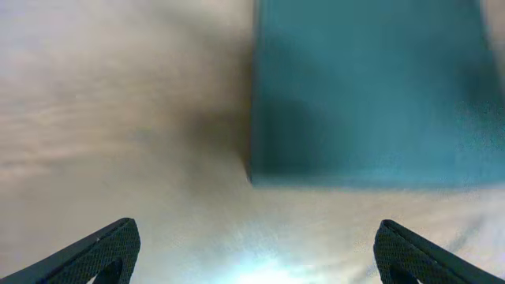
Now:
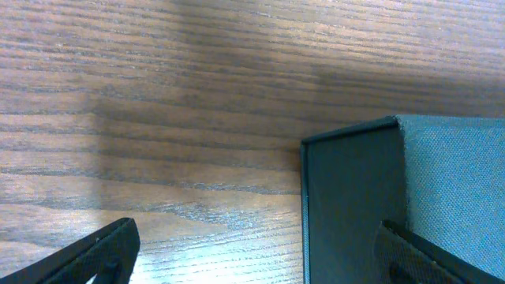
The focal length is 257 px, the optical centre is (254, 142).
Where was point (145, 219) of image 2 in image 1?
[92, 142]
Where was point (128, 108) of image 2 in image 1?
[74, 90]
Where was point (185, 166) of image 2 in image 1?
[109, 111]
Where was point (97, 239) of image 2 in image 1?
on the gripper
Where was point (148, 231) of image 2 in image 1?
[94, 148]
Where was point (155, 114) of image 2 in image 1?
[89, 89]
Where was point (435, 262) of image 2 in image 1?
on the gripper
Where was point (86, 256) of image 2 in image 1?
on the gripper
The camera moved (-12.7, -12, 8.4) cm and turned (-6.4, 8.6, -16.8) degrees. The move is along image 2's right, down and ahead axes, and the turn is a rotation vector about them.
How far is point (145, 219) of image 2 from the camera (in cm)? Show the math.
In image 1: (92, 142)
Lens distortion: small
Corrected for the turn = (92, 142) rotated by (6.4, -8.6, 16.8) degrees = (42, 52)
Shift in y = 52 - 219 = -167 px
Pixels from centre = 52 - 142 = -90 px
Depth = (focal length × move down - pixels from centre × move ahead) / shift = (257 × (-12) - (-90) × 8.4) / (-167) = (-3084 - (-756)) / (-167) = -2328 / (-167) = 13.9 cm
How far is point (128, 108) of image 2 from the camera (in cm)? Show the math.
In image 1: (74, 90)
Lens distortion: small
Corrected for the turn = (74, 90) rotated by (6.4, -8.6, 16.8) degrees = (32, -15)
Shift in y = -15 - 108 = -123 px
Pixels from centre = -15 - 142 = -157 px
Depth = (focal length × move down - pixels from centre × move ahead) / shift = (257 × (-12) - (-157) × 8.4) / (-123) = (-3084 - (-1318.8)) / (-123) = -1765.2 / (-123) = 14.4 cm
